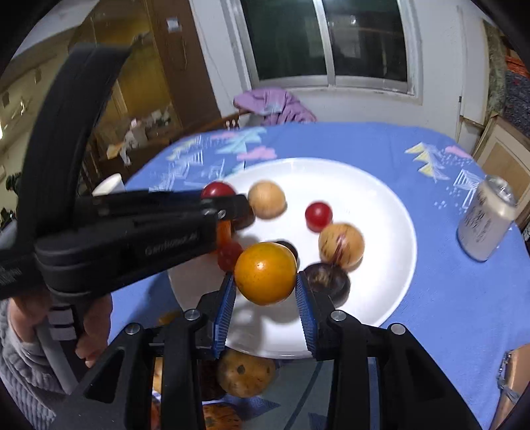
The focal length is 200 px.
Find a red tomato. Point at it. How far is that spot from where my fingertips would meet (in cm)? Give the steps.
Where the fingertips would meet: pixel (268, 281), depth ≈ 12.9 cm
Red tomato: pixel (319, 215), depth ≈ 20.6 cm
Forward = object depth - fingertip depth = 20.6 - 12.9 = 7.7 cm
Right of the fingertips ≈ 5.3 cm
Down from the fingertips ≈ -4.7 cm
Distance = √(forward² + right² + down²) = √(7.7² + 5.3² + (-4.7)²) = 10.5 cm
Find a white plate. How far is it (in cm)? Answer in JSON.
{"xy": [271, 332], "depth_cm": 15.1}
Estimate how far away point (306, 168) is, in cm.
27.9
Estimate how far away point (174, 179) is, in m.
0.407
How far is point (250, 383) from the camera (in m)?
0.111
